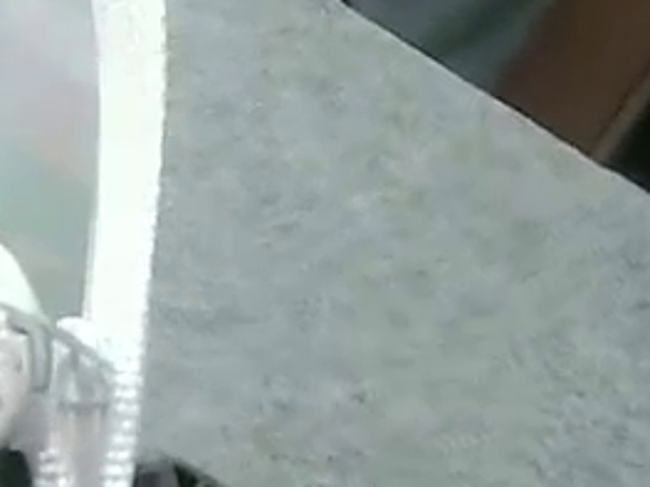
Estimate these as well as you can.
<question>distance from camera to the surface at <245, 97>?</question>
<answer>0.486m</answer>
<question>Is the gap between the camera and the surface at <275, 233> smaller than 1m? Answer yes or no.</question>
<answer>yes</answer>
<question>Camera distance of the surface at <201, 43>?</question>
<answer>0.504m</answer>
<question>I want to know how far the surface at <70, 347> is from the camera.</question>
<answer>0.123m</answer>
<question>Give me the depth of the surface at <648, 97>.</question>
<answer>1.198m</answer>
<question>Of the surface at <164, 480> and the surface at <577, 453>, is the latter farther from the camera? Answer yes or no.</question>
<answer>yes</answer>
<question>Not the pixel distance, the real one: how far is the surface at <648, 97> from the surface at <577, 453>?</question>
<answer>0.860m</answer>
